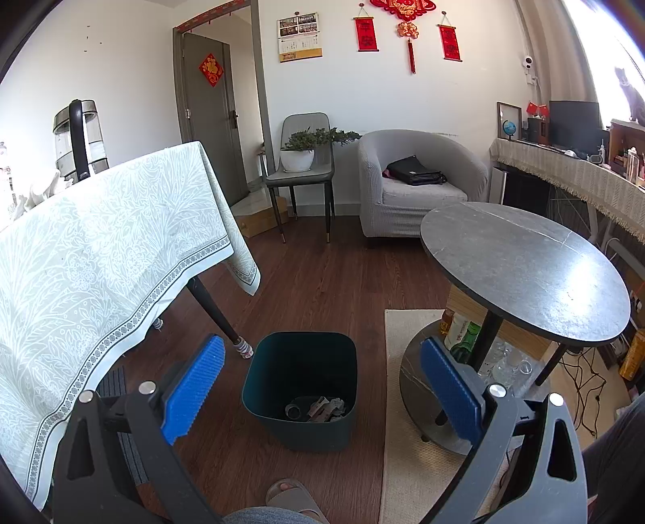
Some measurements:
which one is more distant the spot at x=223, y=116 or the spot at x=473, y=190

Checking the spot at x=223, y=116 against the spot at x=473, y=190, the farther from the camera turns out to be the spot at x=223, y=116.

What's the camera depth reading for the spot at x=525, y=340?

In camera coordinates, the spot at x=525, y=340 has a depth of 1.0 ft.

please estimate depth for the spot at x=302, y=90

The spot at x=302, y=90 has a depth from the camera of 4.8 ft.

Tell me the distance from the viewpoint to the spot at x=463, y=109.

The picture puts the spot at x=463, y=109 at a depth of 4.3 ft.

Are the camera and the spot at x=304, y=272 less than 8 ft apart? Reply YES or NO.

YES.

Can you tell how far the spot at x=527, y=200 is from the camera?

The distance between the lens and the spot at x=527, y=200 is 4.2 ft.

